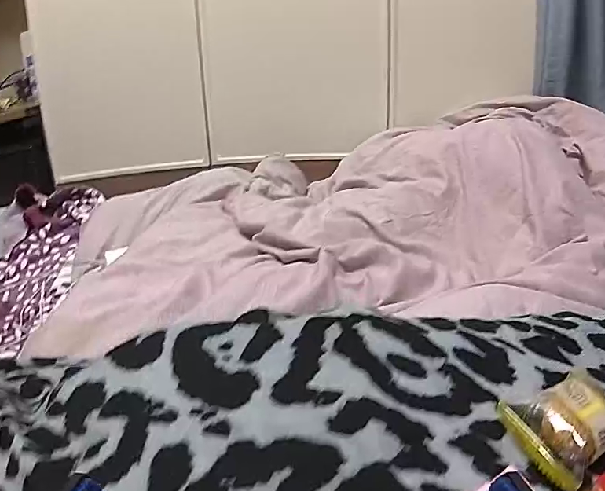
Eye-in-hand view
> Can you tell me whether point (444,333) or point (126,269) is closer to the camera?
Point (444,333).
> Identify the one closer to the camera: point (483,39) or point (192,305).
Point (192,305).
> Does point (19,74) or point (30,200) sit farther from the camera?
Point (19,74).
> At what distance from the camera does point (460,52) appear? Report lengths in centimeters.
110.0 cm.
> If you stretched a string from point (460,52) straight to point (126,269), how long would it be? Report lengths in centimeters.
93.6 cm.
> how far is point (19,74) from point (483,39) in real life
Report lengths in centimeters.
146.6 cm.
